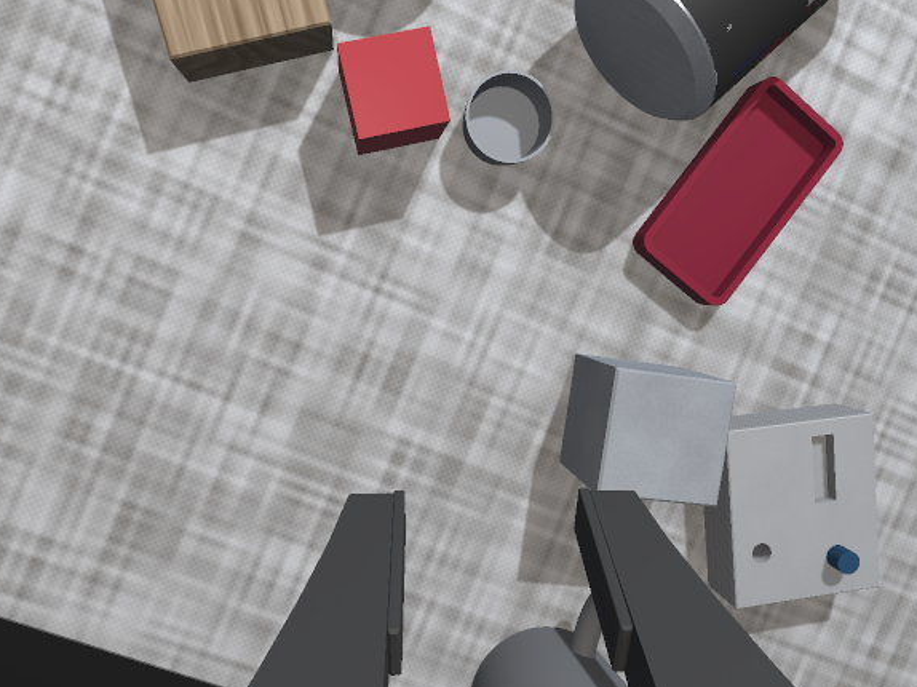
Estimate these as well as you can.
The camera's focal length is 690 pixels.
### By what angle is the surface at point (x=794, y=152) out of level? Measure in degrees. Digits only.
0

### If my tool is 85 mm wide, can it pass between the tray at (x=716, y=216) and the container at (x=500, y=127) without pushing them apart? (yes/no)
no

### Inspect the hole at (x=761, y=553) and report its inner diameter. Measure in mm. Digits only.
8

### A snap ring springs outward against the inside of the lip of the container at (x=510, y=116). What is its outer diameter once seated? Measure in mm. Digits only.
32

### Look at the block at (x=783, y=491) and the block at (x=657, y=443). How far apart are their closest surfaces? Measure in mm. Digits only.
13

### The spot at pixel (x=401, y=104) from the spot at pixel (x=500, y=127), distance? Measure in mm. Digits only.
50

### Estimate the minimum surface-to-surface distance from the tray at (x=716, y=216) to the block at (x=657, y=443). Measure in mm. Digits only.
28

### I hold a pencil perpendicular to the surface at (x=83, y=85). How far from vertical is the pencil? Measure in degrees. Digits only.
0

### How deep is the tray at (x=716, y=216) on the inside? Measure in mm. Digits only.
8

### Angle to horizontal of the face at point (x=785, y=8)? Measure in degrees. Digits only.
42

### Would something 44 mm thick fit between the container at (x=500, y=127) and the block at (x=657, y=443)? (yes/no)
yes

